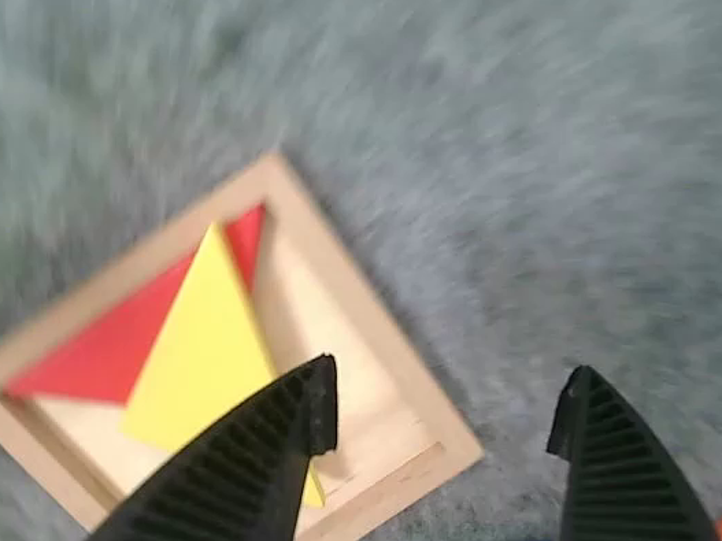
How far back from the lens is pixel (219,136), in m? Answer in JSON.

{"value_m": 0.190}

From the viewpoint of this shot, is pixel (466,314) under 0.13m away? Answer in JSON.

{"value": false}

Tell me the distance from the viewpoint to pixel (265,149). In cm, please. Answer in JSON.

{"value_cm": 19.2}

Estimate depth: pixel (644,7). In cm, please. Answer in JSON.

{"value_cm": 19.0}

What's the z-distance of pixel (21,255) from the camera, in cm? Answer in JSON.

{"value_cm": 19.4}

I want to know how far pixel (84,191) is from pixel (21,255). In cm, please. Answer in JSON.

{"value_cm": 2.8}

